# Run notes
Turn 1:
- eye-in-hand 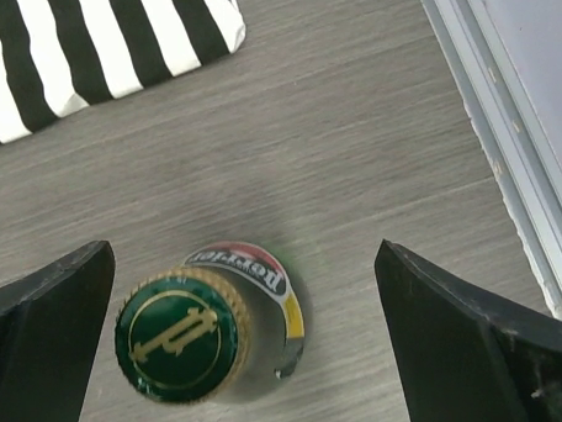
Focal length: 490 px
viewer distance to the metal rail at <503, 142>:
29.7 centimetres
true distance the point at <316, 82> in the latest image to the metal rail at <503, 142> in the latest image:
11.8 centimetres
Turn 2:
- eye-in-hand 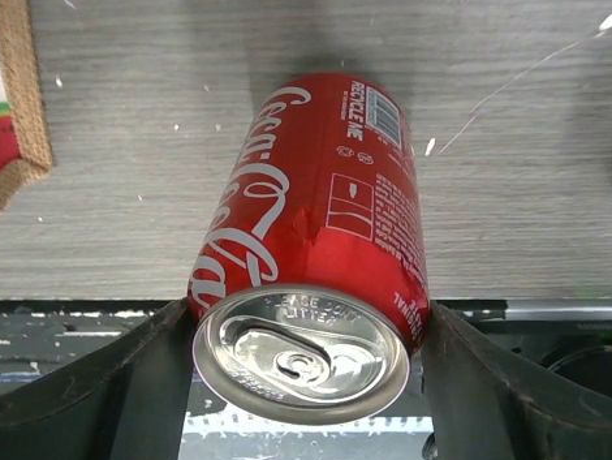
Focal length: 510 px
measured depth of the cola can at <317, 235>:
12.0 centimetres
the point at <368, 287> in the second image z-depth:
11.5 centimetres
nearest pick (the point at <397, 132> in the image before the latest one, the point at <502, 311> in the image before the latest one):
the point at <502, 311> in the image before the latest one
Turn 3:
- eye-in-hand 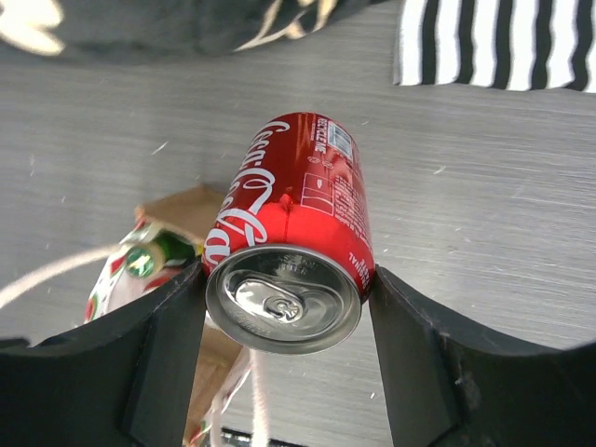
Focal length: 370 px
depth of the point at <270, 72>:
43.1 centimetres
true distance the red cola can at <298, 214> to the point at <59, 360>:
7.7 centimetres
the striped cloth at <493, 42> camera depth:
38.4 centimetres
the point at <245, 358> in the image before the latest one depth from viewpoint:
12.5 centimetres
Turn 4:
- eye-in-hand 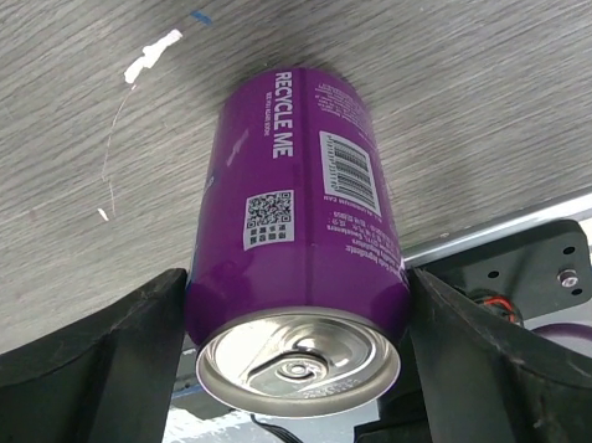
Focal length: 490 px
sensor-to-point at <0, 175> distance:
22.6 centimetres
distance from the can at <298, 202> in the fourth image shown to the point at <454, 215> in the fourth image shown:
14.5 centimetres
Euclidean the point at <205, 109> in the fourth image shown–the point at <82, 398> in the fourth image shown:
14.5 centimetres
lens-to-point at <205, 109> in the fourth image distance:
20.4 centimetres
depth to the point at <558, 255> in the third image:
41.8 centimetres
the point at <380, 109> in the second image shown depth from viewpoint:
18.3 centimetres
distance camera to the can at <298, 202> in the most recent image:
12.9 centimetres
